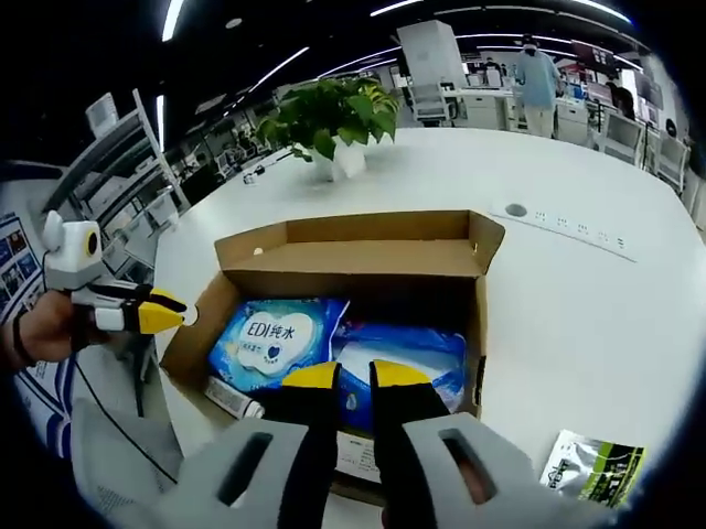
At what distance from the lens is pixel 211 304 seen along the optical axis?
0.245 m

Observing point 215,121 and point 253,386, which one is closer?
point 253,386

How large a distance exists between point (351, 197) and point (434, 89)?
291.7 centimetres

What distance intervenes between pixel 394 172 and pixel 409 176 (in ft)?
0.191

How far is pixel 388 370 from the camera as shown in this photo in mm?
95

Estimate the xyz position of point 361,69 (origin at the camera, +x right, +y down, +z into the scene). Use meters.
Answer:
(0.187, -4.992, 4.573)

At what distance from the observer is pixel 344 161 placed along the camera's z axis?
1.891 feet

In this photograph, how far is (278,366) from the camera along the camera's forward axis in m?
0.191

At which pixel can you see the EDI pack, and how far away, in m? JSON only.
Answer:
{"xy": [275, 336], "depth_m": 0.221}

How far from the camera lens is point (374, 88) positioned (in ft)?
1.514

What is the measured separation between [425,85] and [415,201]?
117.75 inches

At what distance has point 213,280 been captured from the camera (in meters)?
0.255

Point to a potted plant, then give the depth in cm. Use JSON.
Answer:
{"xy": [331, 121], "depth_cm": 46.8}

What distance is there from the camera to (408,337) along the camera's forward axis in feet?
0.570

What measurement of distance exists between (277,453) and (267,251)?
327mm

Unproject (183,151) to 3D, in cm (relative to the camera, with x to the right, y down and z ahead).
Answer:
(-459.9, -294.8, 451.0)

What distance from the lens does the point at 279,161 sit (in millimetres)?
1186

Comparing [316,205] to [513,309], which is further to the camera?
[316,205]

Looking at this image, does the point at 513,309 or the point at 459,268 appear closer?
the point at 459,268

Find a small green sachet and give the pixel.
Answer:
(590, 465)
